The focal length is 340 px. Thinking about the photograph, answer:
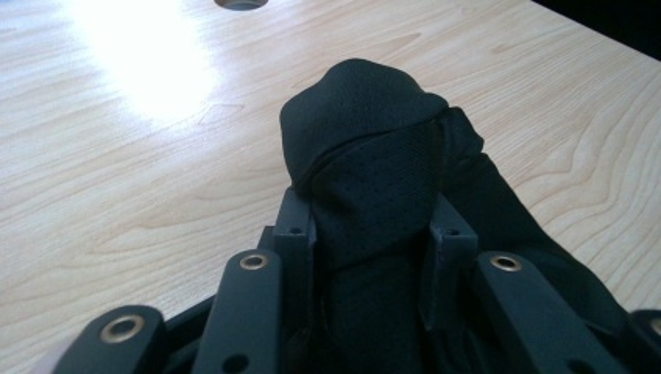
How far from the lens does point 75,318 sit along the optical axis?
0.140 m

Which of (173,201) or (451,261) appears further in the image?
(173,201)

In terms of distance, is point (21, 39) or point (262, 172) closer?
point (262, 172)

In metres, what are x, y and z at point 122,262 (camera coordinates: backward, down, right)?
(-0.156, 0.035, -0.097)

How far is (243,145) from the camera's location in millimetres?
204

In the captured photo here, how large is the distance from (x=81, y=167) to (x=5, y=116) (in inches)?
2.79

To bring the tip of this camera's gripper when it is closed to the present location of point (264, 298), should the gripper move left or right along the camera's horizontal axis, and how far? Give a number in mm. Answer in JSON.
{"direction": "left", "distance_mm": 22}

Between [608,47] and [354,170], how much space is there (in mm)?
347

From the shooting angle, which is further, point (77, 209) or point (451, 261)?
point (77, 209)

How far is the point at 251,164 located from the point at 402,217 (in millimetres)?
131

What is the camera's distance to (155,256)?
15.9cm

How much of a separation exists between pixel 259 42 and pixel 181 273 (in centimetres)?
19.3

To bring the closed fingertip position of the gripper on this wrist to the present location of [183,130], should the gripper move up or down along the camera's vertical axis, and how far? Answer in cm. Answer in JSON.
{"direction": "up", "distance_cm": 4.3}

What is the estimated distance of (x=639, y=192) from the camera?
0.668 ft

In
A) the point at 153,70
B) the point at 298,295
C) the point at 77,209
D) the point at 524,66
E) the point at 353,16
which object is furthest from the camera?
the point at 353,16

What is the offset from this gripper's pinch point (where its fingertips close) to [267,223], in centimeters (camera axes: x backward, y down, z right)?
(-6.0, 1.1, -4.2)

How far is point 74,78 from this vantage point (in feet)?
0.752

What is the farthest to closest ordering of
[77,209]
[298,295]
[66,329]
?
[77,209] → [66,329] → [298,295]

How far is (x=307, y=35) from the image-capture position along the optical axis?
280 mm

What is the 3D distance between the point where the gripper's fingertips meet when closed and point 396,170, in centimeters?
3.2

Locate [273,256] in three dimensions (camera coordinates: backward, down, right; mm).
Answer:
(-73, 15, -12)

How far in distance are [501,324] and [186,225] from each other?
0.151 meters

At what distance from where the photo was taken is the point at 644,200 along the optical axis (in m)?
0.201

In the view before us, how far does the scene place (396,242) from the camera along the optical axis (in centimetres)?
8.1

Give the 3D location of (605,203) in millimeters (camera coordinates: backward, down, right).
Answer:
(-197, 9, 161)

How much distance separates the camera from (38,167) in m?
0.184

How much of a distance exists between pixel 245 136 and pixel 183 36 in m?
0.125
